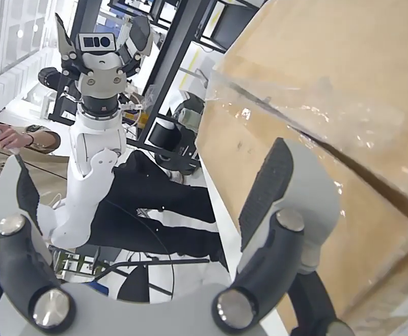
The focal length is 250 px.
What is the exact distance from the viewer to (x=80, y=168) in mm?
443

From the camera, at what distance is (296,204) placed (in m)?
0.084

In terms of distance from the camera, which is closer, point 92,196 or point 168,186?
point 92,196

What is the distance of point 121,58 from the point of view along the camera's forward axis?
331mm

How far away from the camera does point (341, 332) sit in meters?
0.073

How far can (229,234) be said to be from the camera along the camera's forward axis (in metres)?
0.540

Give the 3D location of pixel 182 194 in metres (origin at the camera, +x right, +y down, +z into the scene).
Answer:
(-0.110, 0.136, 1.242)

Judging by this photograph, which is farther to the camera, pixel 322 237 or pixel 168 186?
pixel 168 186

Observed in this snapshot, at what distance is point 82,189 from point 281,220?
0.479 meters

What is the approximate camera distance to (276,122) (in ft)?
0.794

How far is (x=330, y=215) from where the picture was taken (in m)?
0.085

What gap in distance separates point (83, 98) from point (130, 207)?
0.821 metres

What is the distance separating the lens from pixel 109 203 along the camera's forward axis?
39.82 inches

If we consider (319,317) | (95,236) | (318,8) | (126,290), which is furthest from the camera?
(126,290)

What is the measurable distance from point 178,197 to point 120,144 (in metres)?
0.800

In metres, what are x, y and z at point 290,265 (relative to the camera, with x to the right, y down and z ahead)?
(0.022, 0.025, 0.073)

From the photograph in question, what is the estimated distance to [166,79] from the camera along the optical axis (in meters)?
0.769

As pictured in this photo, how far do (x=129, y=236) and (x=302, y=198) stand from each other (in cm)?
103.8

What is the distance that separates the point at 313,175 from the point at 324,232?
0.68 inches

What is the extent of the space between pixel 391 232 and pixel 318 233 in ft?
0.260

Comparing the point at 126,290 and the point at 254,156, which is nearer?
the point at 254,156

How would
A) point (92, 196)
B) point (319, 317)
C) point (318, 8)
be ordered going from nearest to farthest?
point (319, 317)
point (318, 8)
point (92, 196)

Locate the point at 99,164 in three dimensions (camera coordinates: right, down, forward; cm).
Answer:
(-19.6, 0.0, 44.7)
